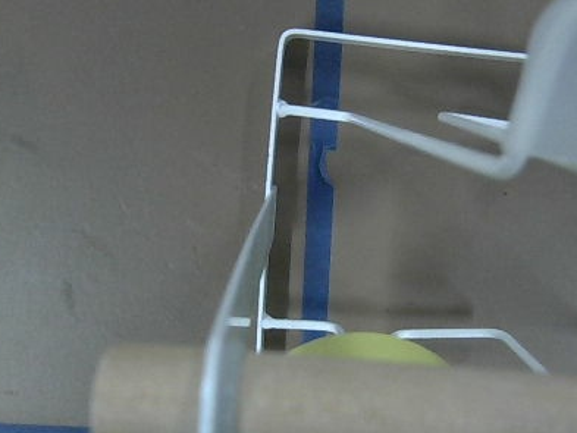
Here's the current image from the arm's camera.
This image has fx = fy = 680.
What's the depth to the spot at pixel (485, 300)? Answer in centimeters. 26.0 cm.
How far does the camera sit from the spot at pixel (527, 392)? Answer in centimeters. 8.6 cm.
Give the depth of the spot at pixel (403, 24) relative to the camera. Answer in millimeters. 247 mm.
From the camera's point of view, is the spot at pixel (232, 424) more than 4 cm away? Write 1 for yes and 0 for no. 1
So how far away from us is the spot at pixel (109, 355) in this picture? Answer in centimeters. 8.9 cm.
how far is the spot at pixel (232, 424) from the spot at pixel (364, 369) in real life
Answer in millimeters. 18 mm.
